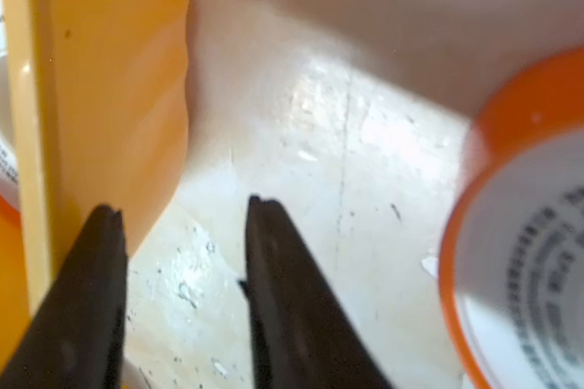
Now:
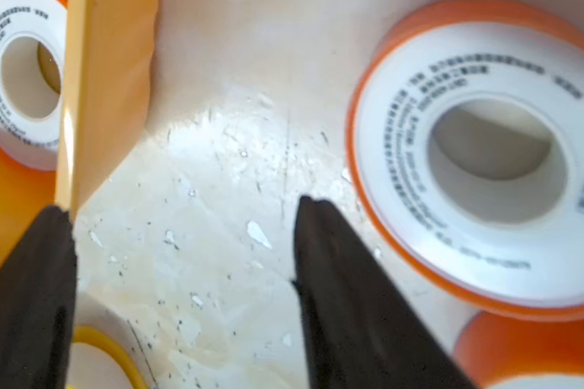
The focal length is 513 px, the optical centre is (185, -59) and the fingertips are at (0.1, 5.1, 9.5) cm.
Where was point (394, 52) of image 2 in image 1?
[540, 144]
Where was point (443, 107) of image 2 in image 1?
out of view
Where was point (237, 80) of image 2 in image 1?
[268, 122]
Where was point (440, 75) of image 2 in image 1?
out of view
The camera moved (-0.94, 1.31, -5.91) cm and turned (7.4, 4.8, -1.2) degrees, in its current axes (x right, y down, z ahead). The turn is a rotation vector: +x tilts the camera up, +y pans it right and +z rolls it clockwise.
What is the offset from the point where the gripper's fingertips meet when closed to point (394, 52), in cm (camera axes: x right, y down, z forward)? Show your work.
In image 1: (540, 144)
Lens distortion: small
Without the rotation = (540, 144) rotated by (-7.4, -4.8, 1.2) degrees = (494, 219)
Shift in y = 219 − 52 = 167 px
Pixels from centre = 219 − (-59) = 278 px
Depth = (focal length × move down − pixels from centre × move ahead) ÷ shift = (513 × 1.31 − 278 × (-5.91)) ÷ 167 = (672.03 − (-1642.98)) ÷ 167 = 2315.01 ÷ 167 = 13.9 cm
Right of the camera ≈ 5.7 cm
Down from the camera ≈ 2.8 cm
Offset = (right, down, depth) − fingertips = (5.7, 2.8, 13.9) − (0.1, 5.1, 9.5) = (5.6, -2.3, 4.4) cm
Is that point where the fingertips would close? no
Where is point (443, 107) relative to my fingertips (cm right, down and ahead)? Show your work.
In image 1: out of view, so can't triangulate
Estimated depth ≈ 13.4 cm
Right of the camera ≈ 6.8 cm
Down from the camera ≈ 4.1 cm
Offset = (right, down, depth) − fingertips = (6.8, 4.1, 13.4) − (0.1, 5.1, 9.5) = (6.7, -1.0, 3.9) cm
Is that point where the fingertips would close? no
